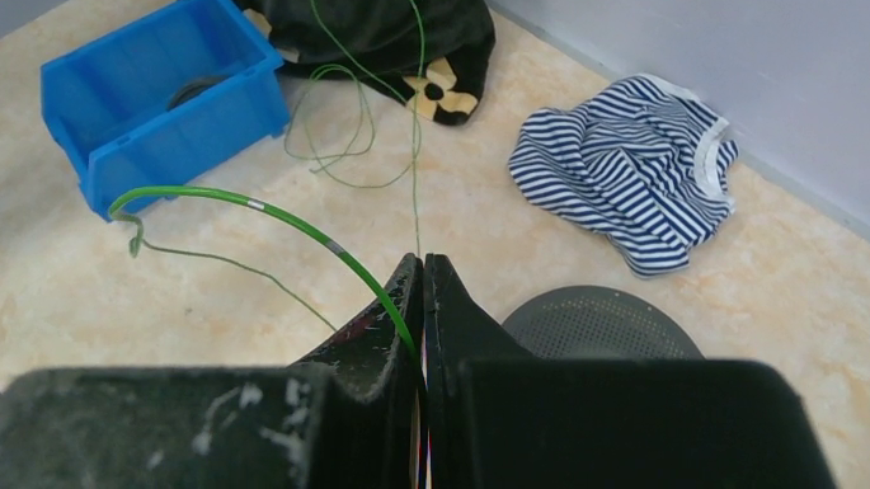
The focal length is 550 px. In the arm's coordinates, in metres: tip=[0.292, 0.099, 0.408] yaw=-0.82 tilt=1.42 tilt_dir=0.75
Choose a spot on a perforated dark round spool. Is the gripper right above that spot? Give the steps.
Perforated dark round spool: pixel (582, 320)
Spot straight below the gripper: (427, 446)
Gap right in the image ≈ 0.134 m
Gap up in the image ≈ 0.092 m
Image right, in the arm's axes = (cos(yaw), sin(yaw)) = (cos(-0.82), sin(-0.82)) = (0.682, -0.731)
Image up, in the arm's axes = (-sin(yaw), cos(yaw)) = (0.731, 0.682)
Move = gap right × image right + gap up × image up = 0.134 × (0.682, -0.731) + 0.092 × (0.731, 0.682) = (0.159, -0.035) m
New position = tip + move = (0.292, 0.099) + (0.159, -0.035) = (0.451, 0.064) m
Length of the move = √(0.159² + (-0.035)²) = 0.163 m
Lined up (within 0.02 m)? 0.163 ≥ 0.02, so no
